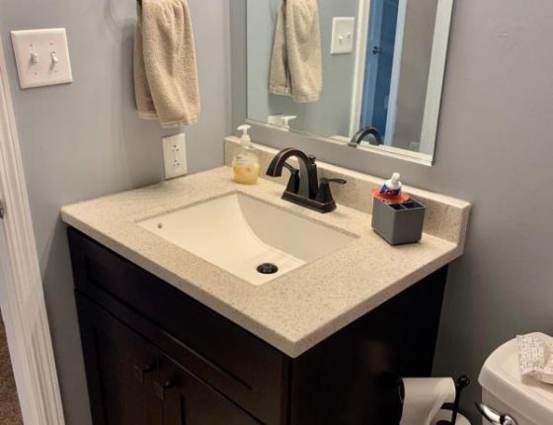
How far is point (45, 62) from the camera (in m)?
1.150
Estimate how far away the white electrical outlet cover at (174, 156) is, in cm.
146.8
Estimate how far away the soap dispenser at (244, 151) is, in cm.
146.5
